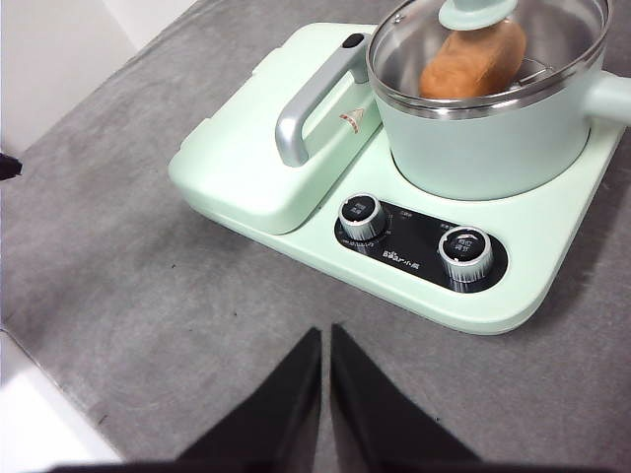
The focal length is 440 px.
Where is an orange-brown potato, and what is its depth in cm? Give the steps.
Location: (476, 63)
Edges: (421, 74), (525, 51)
Span in pixels = sqrt((525 - 421)**2 + (74 - 51)**2) = 107 px
Physical span ~ 7.4 cm
Distance = focal length * physical span / span in pixels = 440 * 7.4 / 107 = 30.4 cm
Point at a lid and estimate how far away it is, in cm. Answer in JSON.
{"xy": [566, 32], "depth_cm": 30.6}
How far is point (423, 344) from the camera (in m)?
0.339
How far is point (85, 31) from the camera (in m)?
1.259
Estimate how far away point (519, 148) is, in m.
0.291
